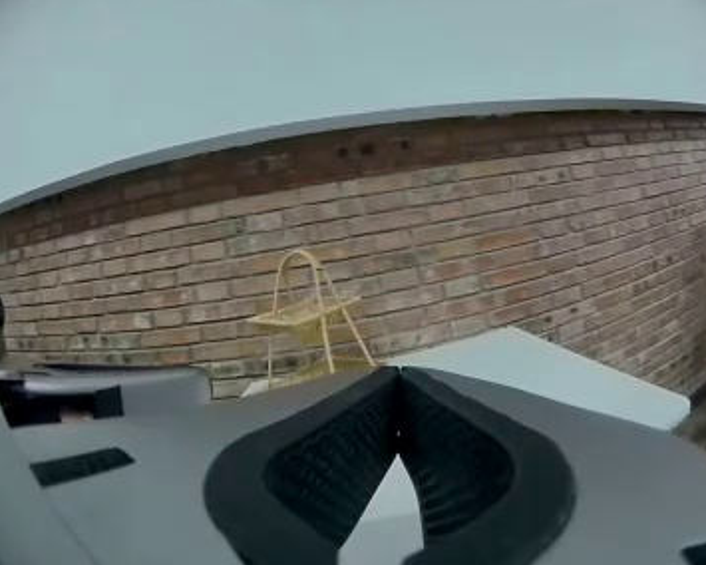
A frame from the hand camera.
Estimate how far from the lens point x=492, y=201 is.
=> About 33.0 inches.
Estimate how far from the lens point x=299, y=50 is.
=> About 27.4 inches.
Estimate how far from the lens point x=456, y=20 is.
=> About 26.3 inches.
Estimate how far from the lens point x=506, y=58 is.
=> About 26.6 inches.
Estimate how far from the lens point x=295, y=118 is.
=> About 28.1 inches.
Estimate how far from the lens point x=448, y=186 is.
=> About 33.1 inches.
